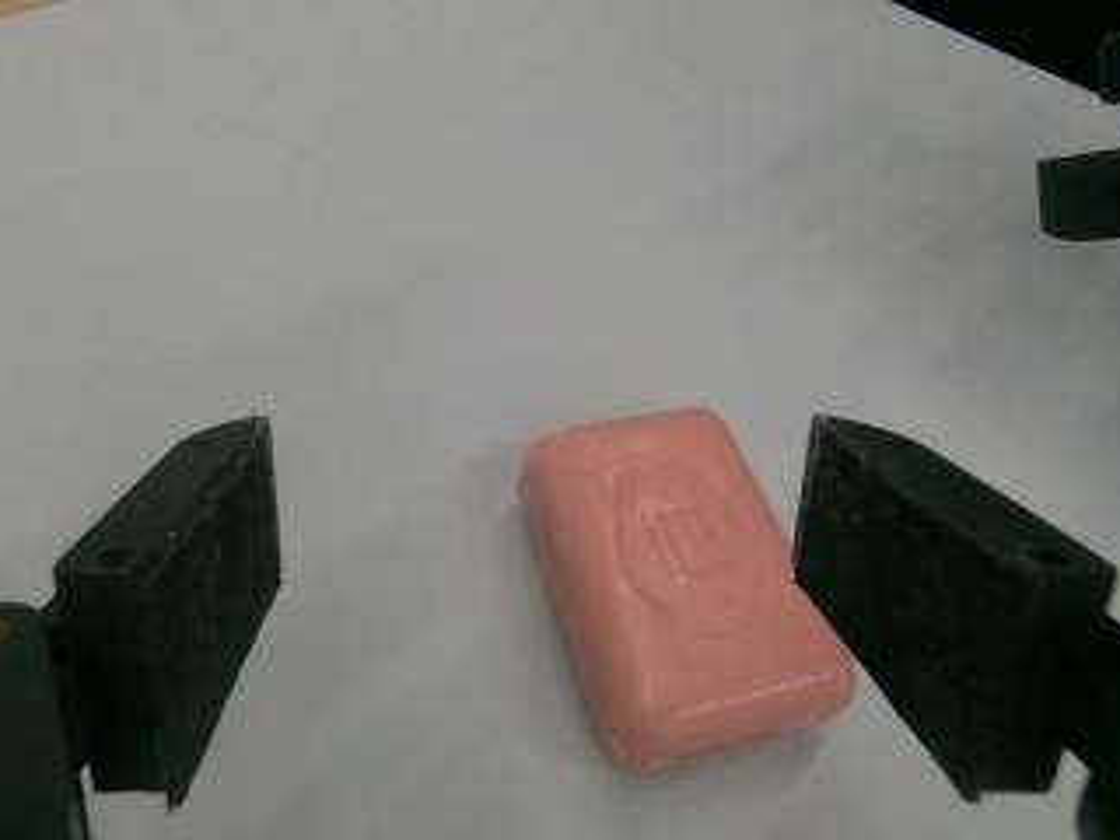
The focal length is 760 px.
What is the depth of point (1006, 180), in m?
0.301
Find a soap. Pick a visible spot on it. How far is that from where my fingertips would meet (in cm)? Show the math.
Where the fingertips would meet: pixel (523, 470), depth ≈ 11.4 cm
Soap: pixel (684, 582), depth ≈ 16.3 cm
Ahead = object depth - fingertip depth = 16.3 - 11.4 = 4.9 cm
Right of the fingertips ≈ 3.9 cm
Down from the fingertips ≈ 2.7 cm
Total distance = sqrt(ahead^2 + right^2 + down^2) = sqrt(4.9^2 + 3.9^2 + 2.7^2) = 6.8 cm
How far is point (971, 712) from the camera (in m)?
0.072
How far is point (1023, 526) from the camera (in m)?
0.072
